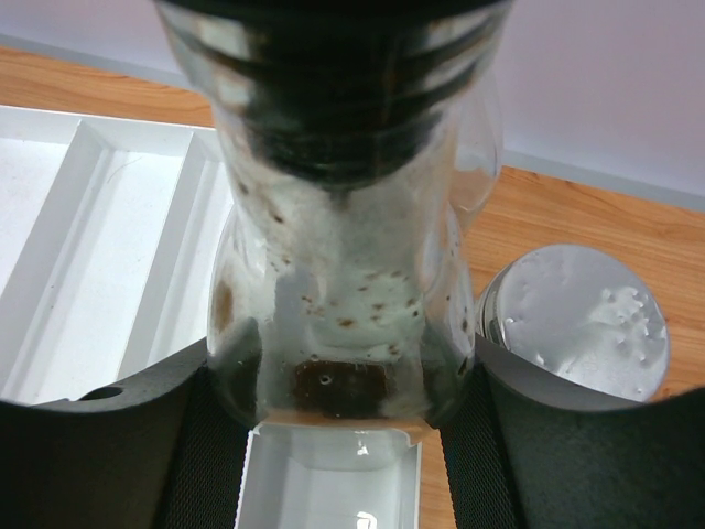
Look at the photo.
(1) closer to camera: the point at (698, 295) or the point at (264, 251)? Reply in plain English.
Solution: The point at (264, 251).
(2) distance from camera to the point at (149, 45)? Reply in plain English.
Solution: Somewhere near 36.3cm.
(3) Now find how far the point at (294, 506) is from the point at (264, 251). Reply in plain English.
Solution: Looks like 21.8cm.
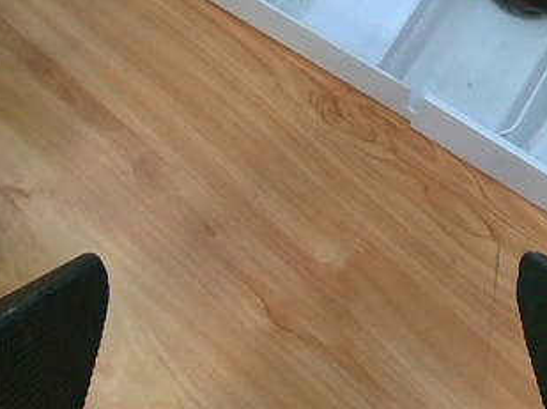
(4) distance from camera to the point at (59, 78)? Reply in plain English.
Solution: Somewhere near 40.4cm.
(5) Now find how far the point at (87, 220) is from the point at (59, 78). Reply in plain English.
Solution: Looks like 8.7cm.
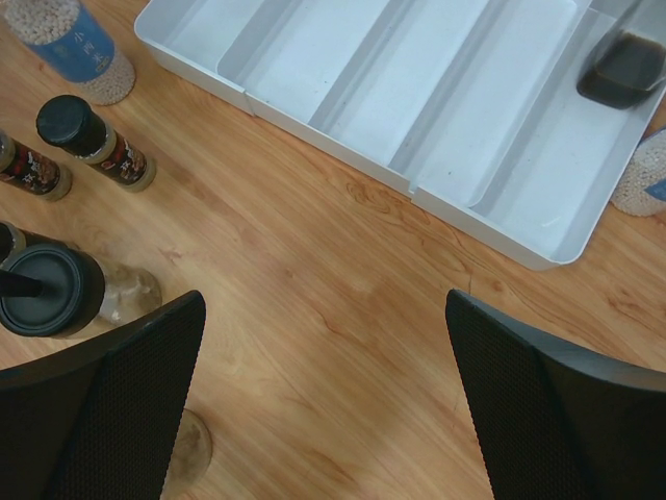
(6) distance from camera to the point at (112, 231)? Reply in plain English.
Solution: Somewhere near 38.1cm.
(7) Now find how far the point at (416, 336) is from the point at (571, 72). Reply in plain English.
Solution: Looks like 29.3cm.
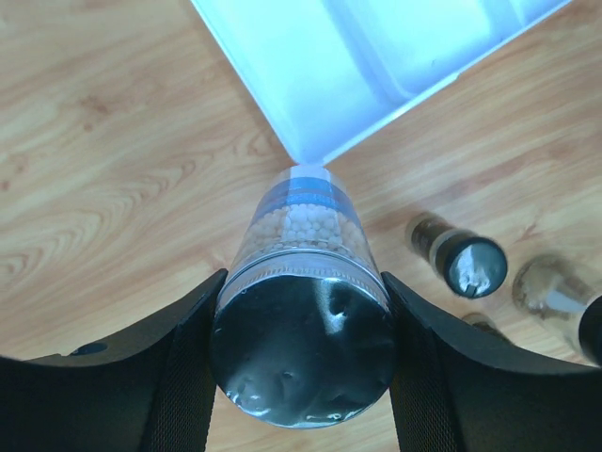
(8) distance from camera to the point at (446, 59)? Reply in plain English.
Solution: Somewhere near 29.9cm.
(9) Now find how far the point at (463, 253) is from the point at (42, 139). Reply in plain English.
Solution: Looks like 35.7cm.
